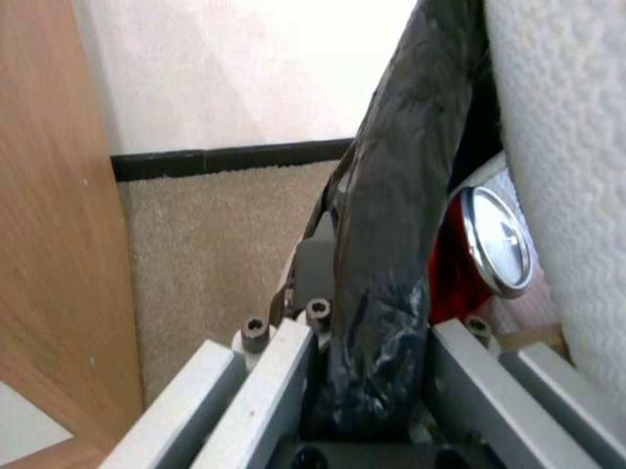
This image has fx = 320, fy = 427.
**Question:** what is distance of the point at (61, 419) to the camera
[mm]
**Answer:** around 192 millimeters

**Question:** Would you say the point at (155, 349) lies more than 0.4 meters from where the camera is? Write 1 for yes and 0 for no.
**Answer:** 1

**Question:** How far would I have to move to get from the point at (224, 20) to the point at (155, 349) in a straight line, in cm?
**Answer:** around 42.5 centimeters

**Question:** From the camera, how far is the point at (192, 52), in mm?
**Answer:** around 496 millimeters

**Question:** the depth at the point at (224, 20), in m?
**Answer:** around 0.478 meters

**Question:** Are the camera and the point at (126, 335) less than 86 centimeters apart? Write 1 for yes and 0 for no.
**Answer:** 1

